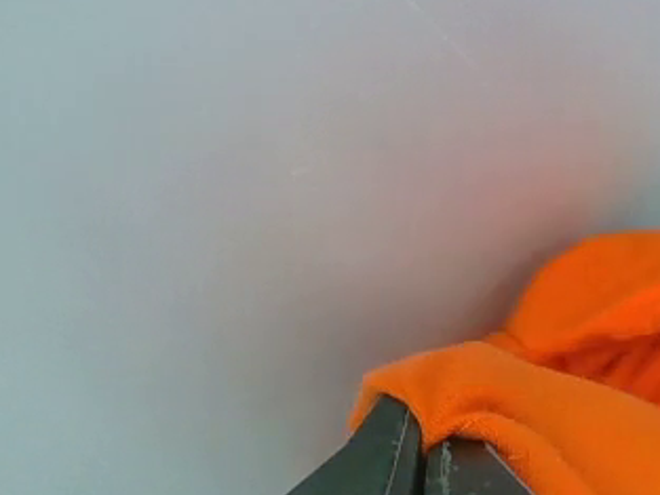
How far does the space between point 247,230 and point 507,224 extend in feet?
0.49

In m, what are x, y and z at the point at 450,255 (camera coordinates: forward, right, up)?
(0.380, 0.056, -0.004)

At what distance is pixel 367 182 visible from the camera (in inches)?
11.89

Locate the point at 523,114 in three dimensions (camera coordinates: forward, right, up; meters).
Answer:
(0.327, 0.079, 0.054)

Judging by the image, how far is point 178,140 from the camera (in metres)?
0.24

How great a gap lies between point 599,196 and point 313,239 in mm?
192

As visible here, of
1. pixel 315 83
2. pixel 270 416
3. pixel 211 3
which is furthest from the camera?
pixel 270 416

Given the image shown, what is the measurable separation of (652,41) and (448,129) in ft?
0.36

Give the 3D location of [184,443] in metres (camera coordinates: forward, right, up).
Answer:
(0.366, -0.061, -0.084)

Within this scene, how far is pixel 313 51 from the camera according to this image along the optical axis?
0.796 ft

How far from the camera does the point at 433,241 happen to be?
36.1cm

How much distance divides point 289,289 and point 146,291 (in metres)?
0.06

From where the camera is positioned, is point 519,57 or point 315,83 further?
point 519,57

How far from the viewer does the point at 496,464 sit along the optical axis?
9.7cm

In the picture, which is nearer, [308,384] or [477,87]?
[477,87]

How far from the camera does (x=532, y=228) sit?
16.01 inches

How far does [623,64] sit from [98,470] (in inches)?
10.80

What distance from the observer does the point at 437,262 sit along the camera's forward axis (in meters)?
0.38

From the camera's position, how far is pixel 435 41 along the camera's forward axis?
267mm

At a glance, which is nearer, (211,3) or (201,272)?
(211,3)

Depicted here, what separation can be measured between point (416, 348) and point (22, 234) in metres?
0.24

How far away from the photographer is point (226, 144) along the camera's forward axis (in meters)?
0.25

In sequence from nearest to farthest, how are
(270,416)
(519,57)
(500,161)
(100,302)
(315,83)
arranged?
(315,83) → (100,302) → (519,57) → (500,161) → (270,416)
